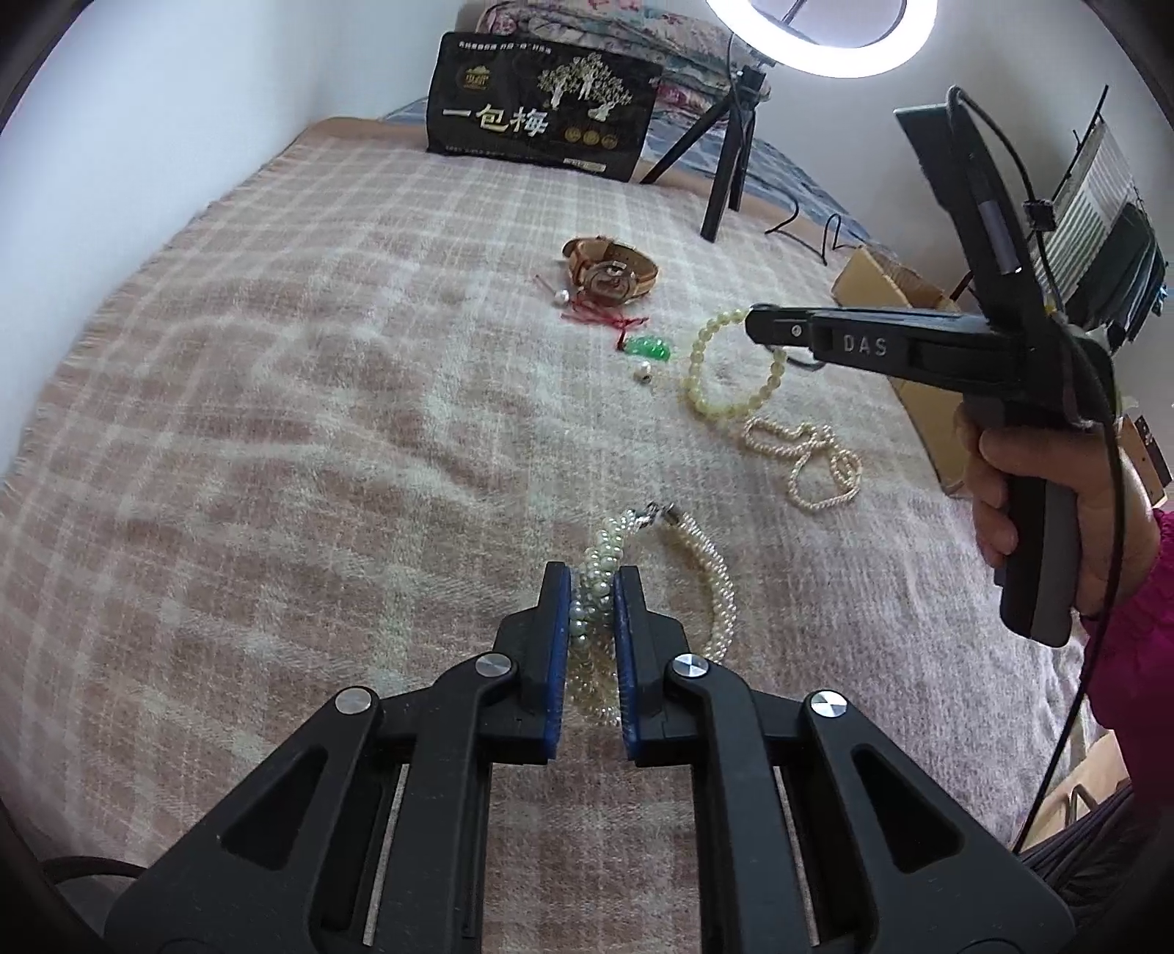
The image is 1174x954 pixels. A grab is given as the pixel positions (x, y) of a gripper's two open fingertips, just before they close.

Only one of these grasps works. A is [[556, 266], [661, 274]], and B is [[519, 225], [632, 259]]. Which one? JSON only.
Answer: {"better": "A", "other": "slips"}

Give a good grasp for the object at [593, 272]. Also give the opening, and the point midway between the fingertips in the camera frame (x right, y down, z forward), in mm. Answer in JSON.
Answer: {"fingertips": [[546, 250], [668, 291]], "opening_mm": 87, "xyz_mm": [13, -129, 283]}

